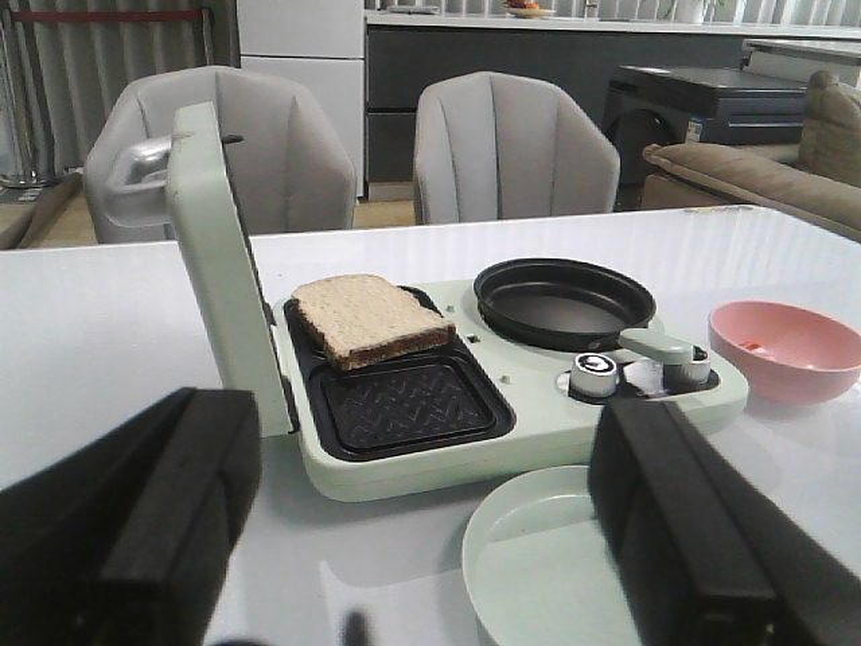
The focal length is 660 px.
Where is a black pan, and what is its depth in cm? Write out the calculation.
Position in the image: (554, 303)
Edge pixels: (478, 304), (654, 304)
Size in pixels = 654 - 478 = 176 px
Actual size ≈ 16.6 cm
Depth = focal length · actual size / size in pixels = 660 · 16.6 / 176 = 62.3 cm
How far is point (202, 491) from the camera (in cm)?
8.4
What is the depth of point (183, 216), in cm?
31.9
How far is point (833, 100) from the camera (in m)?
1.859
